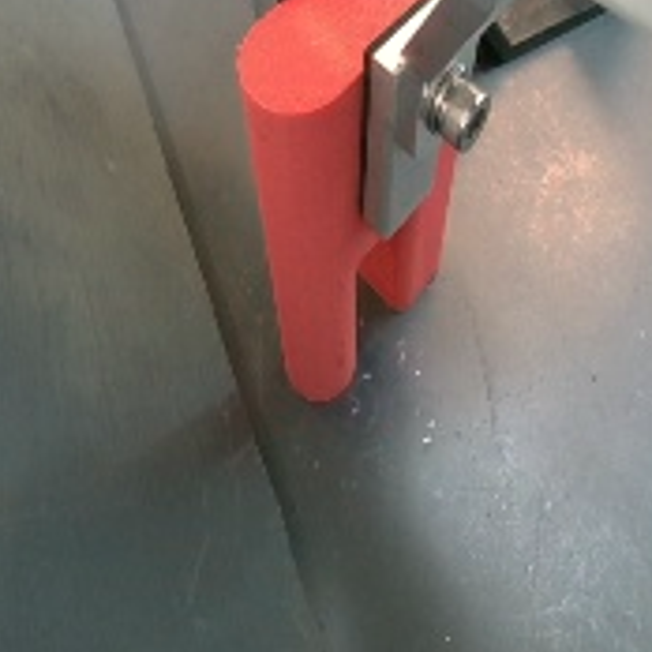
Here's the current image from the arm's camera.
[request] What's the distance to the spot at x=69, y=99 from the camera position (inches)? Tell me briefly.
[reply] The camera is 7.9 inches from the spot at x=69, y=99.
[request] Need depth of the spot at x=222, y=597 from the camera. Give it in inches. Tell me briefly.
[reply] Estimated at 5.7 inches.
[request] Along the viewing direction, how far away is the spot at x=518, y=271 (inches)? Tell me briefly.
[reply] Looks like 8.2 inches.
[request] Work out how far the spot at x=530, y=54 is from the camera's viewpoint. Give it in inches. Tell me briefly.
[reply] Maybe 9.8 inches.
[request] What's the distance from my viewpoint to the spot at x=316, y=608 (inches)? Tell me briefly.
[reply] The camera is 6.8 inches from the spot at x=316, y=608.
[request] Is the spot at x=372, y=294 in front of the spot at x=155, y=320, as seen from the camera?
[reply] no
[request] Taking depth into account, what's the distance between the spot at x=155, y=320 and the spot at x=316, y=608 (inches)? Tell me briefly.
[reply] About 3.1 inches.
